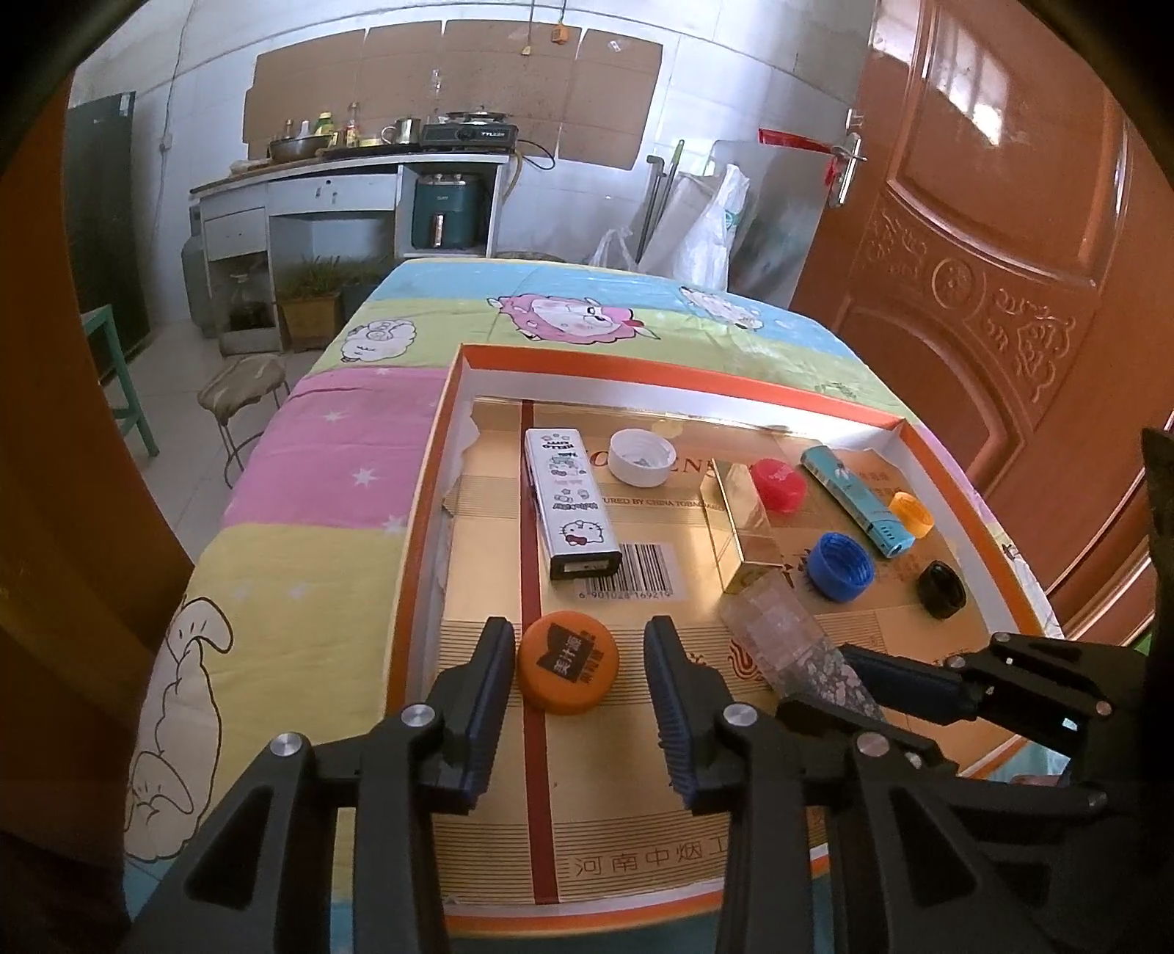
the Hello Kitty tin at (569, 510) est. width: 2.5 cm
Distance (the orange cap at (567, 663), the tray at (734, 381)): 18.6 cm
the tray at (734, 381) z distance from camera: 23.6 cm
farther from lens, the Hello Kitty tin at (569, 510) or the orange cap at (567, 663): the Hello Kitty tin
